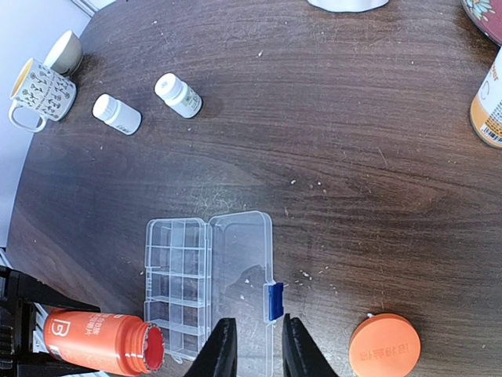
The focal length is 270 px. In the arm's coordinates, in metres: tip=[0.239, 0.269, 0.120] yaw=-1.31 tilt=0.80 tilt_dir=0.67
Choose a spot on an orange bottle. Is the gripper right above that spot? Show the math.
Orange bottle: pixel (110, 343)
Going straight down, the gripper lands at: (313, 297)
Error right in the picture ≈ -0.129 m
Error up in the picture ≈ -0.038 m
Picture right, in the arm's axes = (cos(yaw), sin(yaw)) = (cos(-1.31), sin(-1.31)) = (0.258, -0.966)
Picture up, in the arm's axes = (-sin(yaw), cos(yaw)) = (0.966, 0.258)
Move = error right × picture right + error up × picture up = -0.129 × (0.258, -0.966) + (-0.038) × (0.966, 0.258) = (-0.070, 0.115) m
Goal = tip + move = (0.239, 0.269) + (-0.070, 0.115) = (0.169, 0.384) m
Distance to move = √((-0.070)² + 0.115²) = 0.135 m
Lined up (within 0.02 m)? 0.135 ≥ 0.02, so no
